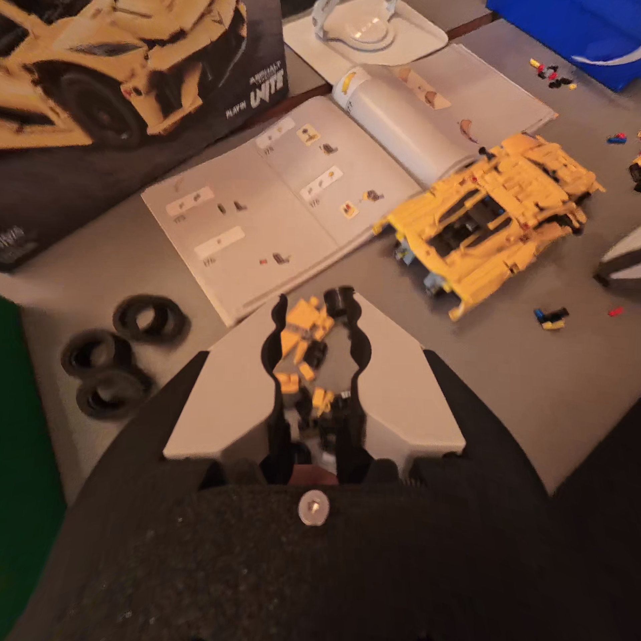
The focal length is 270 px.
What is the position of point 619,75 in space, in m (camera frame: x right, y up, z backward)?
(0.428, 0.352, -0.386)

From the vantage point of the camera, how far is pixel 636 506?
0.675ft

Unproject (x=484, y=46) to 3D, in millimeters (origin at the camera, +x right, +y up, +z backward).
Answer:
(257, 429, -422)

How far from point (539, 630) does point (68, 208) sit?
0.39 m

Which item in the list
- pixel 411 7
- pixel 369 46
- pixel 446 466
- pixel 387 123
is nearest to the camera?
pixel 446 466

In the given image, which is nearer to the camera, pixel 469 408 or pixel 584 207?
pixel 469 408

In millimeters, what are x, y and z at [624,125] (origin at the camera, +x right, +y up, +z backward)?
(427, 274, -377)

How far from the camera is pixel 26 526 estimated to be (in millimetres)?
167

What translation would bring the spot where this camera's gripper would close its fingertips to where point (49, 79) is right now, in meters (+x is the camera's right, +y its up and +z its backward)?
(-0.203, 0.166, -0.048)

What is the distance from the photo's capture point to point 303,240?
289 millimetres

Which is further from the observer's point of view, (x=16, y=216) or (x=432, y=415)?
(x=16, y=216)

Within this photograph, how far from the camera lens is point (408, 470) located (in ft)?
0.21

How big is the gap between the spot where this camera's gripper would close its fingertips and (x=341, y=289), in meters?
0.09

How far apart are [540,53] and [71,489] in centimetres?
79.7

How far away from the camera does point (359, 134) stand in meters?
0.32

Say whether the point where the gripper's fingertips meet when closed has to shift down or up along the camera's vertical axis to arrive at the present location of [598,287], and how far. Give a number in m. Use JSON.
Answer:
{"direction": "up", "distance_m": 0.021}

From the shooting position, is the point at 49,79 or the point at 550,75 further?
the point at 550,75

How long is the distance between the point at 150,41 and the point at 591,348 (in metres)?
0.49

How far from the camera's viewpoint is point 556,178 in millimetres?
292

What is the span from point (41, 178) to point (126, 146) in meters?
0.08

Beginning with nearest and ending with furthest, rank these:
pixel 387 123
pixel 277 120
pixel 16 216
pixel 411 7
1. pixel 16 216
2. pixel 387 123
3. pixel 277 120
4. pixel 411 7

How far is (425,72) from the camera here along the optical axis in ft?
1.28

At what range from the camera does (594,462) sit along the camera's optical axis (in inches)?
8.86

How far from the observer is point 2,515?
0.16m

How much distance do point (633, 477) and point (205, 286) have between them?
39.7 cm

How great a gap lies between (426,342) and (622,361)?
7.69 inches

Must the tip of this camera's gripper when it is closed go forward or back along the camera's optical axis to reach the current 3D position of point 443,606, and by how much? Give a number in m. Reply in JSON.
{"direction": "back", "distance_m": 0.113}
